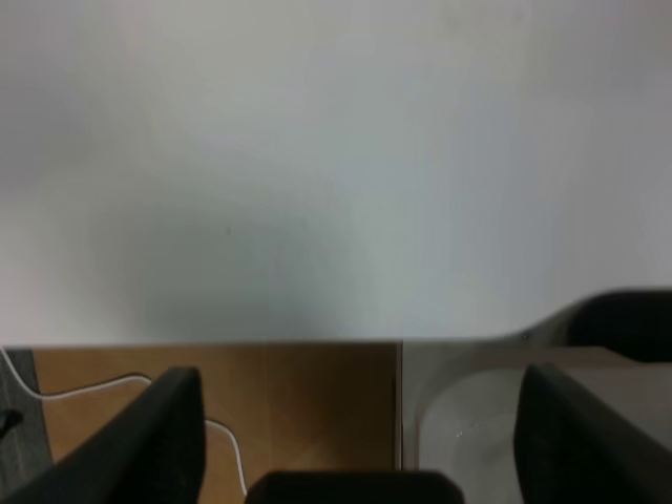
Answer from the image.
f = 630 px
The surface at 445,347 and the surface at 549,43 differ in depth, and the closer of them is the surface at 549,43.
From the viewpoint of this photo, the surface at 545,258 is twenty-nine centimetres away.
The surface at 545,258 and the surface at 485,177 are five centimetres apart.
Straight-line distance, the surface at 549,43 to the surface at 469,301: eleven centimetres.
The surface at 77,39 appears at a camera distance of twenty-six centimetres.
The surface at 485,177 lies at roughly twenty-eight centimetres from the camera.
